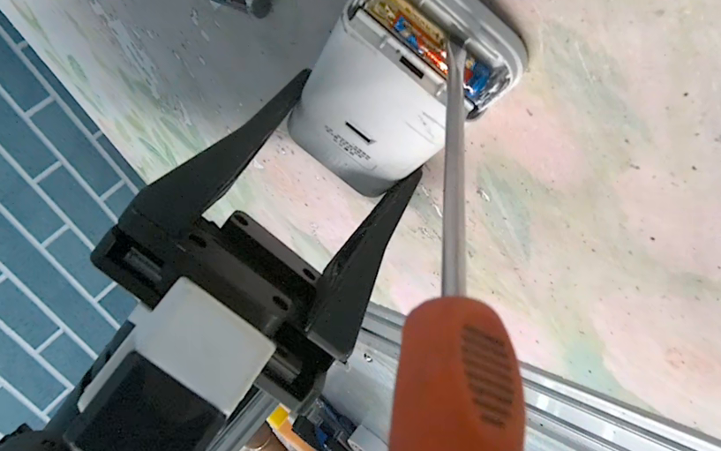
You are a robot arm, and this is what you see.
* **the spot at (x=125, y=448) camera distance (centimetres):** 17
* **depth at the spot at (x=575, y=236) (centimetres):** 22
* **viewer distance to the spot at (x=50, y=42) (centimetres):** 63
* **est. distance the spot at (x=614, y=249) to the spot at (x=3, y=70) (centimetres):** 77
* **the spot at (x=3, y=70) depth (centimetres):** 75
